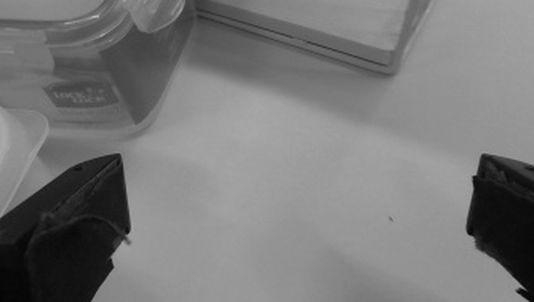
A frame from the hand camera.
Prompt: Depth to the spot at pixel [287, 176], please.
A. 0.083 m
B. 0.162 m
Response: B.

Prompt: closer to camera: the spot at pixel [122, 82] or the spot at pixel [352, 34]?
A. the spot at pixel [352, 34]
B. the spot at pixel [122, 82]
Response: B.

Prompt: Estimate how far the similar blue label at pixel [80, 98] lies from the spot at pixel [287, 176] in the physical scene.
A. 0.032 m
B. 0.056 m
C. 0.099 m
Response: C.

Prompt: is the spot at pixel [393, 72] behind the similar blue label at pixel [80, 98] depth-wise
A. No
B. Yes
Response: B.

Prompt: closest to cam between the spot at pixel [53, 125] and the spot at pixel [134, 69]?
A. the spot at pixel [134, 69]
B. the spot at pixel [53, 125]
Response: A.

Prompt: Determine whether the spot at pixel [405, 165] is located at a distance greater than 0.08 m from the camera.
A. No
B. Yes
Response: B.

